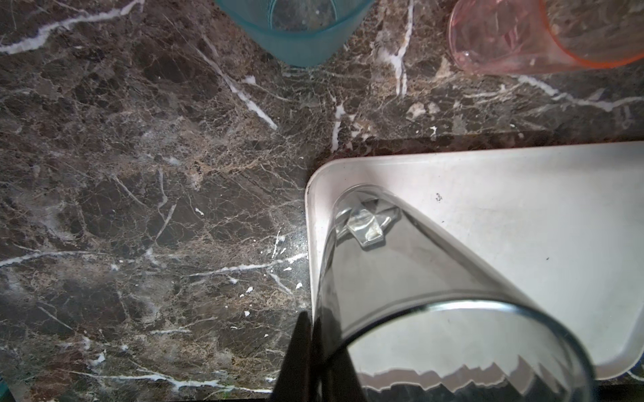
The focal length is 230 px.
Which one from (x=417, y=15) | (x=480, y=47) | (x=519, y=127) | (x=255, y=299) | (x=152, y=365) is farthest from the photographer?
(x=152, y=365)

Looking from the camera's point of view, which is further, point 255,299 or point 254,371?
point 254,371

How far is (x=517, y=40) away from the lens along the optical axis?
118 mm

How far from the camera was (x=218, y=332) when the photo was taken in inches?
10.48

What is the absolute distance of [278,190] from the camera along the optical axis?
0.218 meters

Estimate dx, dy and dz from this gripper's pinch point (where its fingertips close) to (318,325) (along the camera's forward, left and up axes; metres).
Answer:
(-0.013, -0.002, 0.007)

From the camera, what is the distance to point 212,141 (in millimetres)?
205

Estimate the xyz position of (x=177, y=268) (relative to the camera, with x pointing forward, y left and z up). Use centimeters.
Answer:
(24.1, 14.7, -7.4)

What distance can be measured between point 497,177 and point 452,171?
0.044 meters

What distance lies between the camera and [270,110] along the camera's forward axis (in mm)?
197

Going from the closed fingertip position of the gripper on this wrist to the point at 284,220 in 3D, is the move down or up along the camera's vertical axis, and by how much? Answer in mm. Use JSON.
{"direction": "up", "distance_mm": 26}

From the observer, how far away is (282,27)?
7.07 inches

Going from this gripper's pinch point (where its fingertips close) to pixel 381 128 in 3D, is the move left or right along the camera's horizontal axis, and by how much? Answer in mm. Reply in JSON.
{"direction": "right", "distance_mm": 60}

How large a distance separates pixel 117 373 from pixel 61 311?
10.0 cm

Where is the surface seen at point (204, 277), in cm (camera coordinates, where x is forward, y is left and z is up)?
(24.5, 12.0, -8.4)

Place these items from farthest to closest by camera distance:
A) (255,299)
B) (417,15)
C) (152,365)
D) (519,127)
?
1. (152,365)
2. (255,299)
3. (519,127)
4. (417,15)

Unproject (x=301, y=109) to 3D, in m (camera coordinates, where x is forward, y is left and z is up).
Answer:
(0.197, 0.012, 0.069)

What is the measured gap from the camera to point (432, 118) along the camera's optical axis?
20.0cm

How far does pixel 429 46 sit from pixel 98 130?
0.293 m

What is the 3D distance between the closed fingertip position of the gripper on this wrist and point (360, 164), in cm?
14.0

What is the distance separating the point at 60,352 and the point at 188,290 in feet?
0.613

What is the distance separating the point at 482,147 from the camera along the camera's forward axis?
0.682 ft

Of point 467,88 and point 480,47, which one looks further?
point 467,88

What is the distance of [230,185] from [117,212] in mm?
116

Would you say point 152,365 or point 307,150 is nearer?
point 307,150

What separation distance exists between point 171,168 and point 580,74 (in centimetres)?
36.7

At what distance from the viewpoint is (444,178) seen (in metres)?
0.212
